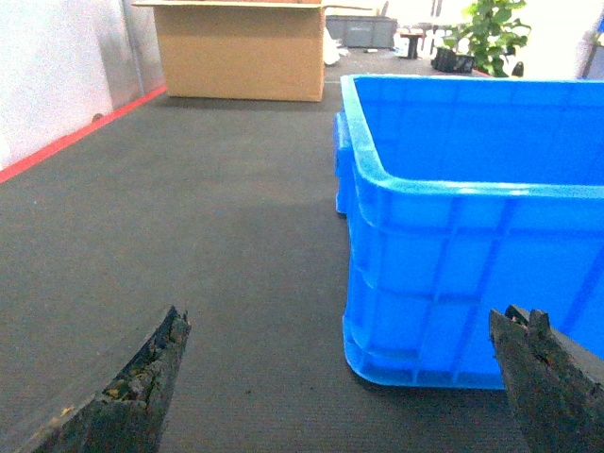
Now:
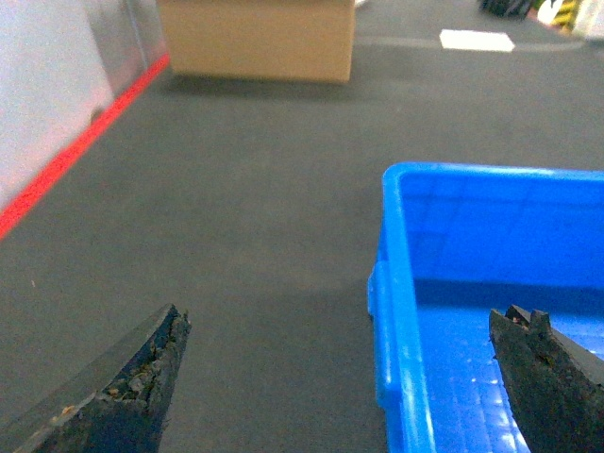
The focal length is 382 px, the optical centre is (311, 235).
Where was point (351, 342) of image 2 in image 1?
[321, 228]
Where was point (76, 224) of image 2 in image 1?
[76, 172]
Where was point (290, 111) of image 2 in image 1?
[269, 116]
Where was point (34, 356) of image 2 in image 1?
[34, 240]
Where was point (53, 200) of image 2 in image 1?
[55, 160]
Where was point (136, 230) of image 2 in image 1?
[131, 175]
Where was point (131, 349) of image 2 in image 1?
on the gripper
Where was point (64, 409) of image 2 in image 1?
on the gripper
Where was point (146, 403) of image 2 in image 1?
on the gripper
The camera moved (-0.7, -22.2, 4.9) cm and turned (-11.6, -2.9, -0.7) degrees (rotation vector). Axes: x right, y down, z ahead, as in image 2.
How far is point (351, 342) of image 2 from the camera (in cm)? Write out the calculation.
Match in image 1: (321, 228)
Lens distortion: small
With the camera's turn undone = (321, 228) rotated by (11.6, 2.9, 0.7) degrees = (342, 149)
Disparity in y = 149 - 342 = -193 px
Pixels from centre = 149 - 235 = -86 px
Depth = (focal length * move down - pixels from centre * move ahead) / disparity = (382 * (-22.2) - (-86) * 4.9) / (-193) = (-8480.4 - (-421.4)) / (-193) = -8059 / (-193) = 41.8 cm
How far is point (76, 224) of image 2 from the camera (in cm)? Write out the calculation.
Match in image 1: (76, 172)
Lens distortion: small
With the camera's turn undone = (76, 172) rotated by (11.6, 2.9, 0.7) degrees = (91, 89)
Disparity in y = 89 - 224 = -135 px
Pixels from centre = 89 - 235 = -146 px
Depth = (focal length * move down - pixels from centre * move ahead) / disparity = (382 * (-22.2) - (-146) * 4.9) / (-135) = (-8480.4 - (-715.4)) / (-135) = -7765 / (-135) = 57.5 cm
